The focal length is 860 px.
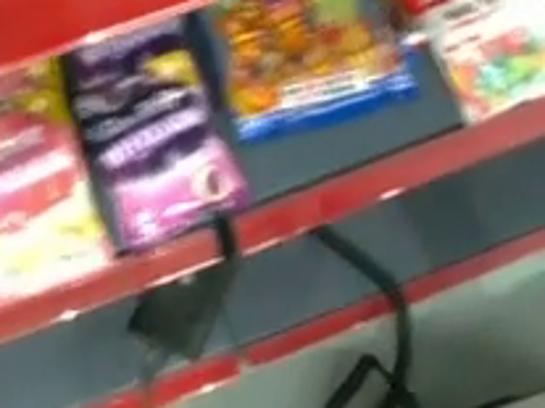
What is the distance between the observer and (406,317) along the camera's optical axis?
3.743ft

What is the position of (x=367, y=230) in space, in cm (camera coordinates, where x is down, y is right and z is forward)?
(3.6, 12.5, 116.5)

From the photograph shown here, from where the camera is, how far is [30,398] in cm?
106.2

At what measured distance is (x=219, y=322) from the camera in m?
1.119

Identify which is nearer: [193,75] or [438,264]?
[193,75]

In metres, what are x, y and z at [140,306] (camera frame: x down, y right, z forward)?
(0.129, -0.165, 1.075)

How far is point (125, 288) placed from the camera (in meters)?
0.752

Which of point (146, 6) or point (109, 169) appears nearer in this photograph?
point (146, 6)

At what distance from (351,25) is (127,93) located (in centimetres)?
20.9

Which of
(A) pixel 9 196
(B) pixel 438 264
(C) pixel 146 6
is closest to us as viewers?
(C) pixel 146 6

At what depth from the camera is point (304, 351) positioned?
120.2 centimetres

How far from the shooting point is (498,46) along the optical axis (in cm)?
78.5

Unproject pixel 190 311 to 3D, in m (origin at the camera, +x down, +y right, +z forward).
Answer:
(0.135, -0.103, 1.076)

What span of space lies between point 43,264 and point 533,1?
0.493 m

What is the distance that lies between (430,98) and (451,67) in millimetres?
34

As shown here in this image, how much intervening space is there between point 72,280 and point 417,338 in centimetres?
64.4

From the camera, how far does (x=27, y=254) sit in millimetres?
710

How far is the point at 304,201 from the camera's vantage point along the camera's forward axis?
76.0 centimetres

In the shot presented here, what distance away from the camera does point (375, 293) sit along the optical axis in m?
1.146

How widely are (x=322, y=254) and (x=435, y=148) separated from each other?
0.397 meters

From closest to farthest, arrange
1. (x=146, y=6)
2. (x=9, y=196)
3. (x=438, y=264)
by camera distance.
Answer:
(x=146, y=6), (x=9, y=196), (x=438, y=264)

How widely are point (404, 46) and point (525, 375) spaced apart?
636 mm
